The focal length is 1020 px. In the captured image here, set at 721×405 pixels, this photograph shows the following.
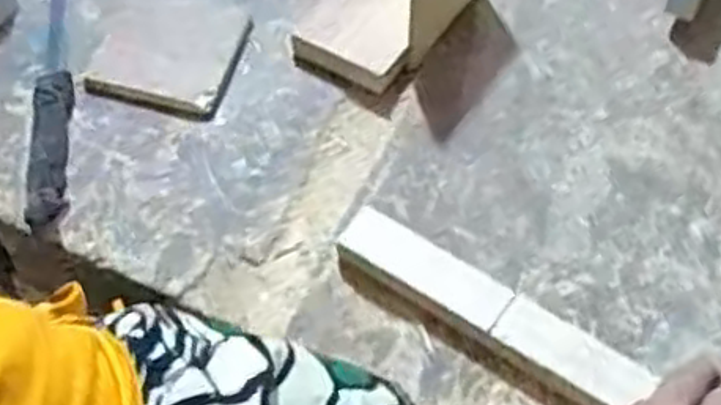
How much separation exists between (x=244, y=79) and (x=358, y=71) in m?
0.071

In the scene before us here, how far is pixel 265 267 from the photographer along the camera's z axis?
0.559m

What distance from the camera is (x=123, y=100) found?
617 mm

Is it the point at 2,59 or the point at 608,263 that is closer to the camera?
the point at 608,263

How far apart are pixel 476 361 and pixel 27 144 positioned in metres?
0.291

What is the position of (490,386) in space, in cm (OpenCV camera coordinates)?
(6.5, 9.2, 52.2)

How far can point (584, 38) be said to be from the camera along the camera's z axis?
65.4cm

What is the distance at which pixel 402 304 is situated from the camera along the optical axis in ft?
1.769

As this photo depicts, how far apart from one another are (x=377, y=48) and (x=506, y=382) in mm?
222

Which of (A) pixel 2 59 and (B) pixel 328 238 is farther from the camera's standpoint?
(A) pixel 2 59

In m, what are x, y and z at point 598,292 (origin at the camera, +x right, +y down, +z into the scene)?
(0.127, 0.047, 0.553)

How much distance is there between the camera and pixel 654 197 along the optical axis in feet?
1.929

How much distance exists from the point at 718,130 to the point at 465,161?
0.157 m

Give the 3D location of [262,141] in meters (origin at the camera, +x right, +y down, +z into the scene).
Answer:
(-0.059, -0.037, 0.605)

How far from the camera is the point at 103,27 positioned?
0.657 meters

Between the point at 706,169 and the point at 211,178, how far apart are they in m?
0.289

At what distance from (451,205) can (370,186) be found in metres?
0.047

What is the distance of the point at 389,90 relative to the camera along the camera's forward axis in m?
0.623

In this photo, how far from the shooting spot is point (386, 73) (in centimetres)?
62.3

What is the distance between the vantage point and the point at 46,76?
24.70 inches
